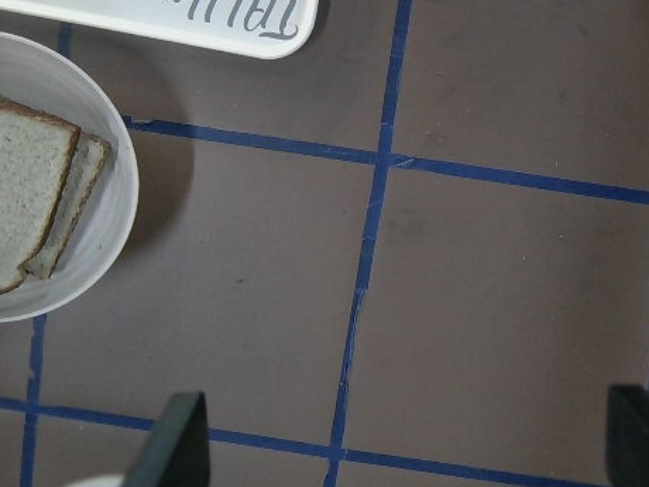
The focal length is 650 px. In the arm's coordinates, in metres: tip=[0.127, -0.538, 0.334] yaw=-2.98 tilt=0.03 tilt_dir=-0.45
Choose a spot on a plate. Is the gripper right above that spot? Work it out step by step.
Plate: pixel (4, 64)
Spot straight below the gripper: (383, 210)
Offset right in the image: about -0.272 m
Offset up in the image: about 0.112 m
Image right, in the arm's axes = (cos(yaw), sin(yaw)) = (cos(-2.98), sin(-2.98)) = (-0.987, -0.161)
Image up, in the arm's axes = (-sin(yaw), cos(yaw)) = (0.161, -0.987)
Move = offset right * image right + offset up * image up = -0.272 * (-0.987, -0.161) + 0.112 * (0.161, -0.987) = (0.286, -0.067) m
New position = tip + move = (0.127, -0.538) + (0.286, -0.067) = (0.413, -0.605) m
Length of the move = sqrt(0.286^2 + (-0.067)^2) = 0.294 m
Lined up (within 0.02 m)? 0.294 >= 0.02, so no
